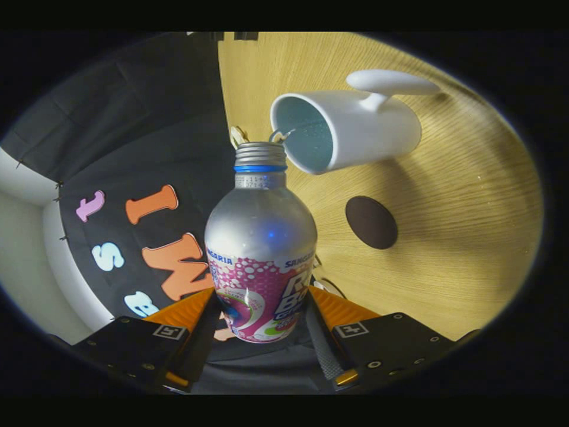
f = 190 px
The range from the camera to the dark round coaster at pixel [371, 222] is 20.0 cm.
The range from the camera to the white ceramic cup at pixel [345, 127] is 8.6 cm.
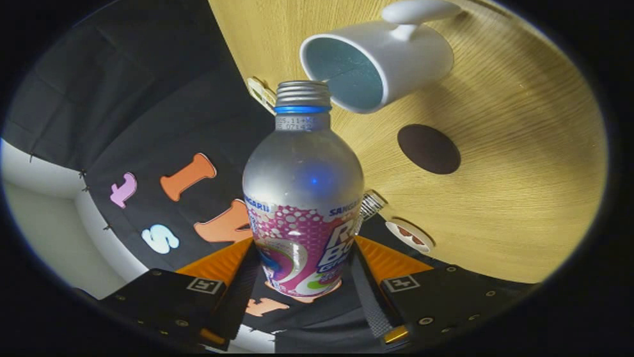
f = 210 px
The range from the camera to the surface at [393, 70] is 8.1 cm.
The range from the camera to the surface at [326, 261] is 11.0 cm.
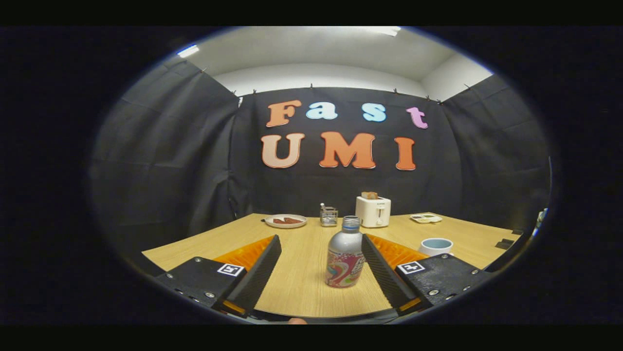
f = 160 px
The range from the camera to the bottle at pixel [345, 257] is 21.7 cm.
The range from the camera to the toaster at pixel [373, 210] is 63.3 cm.
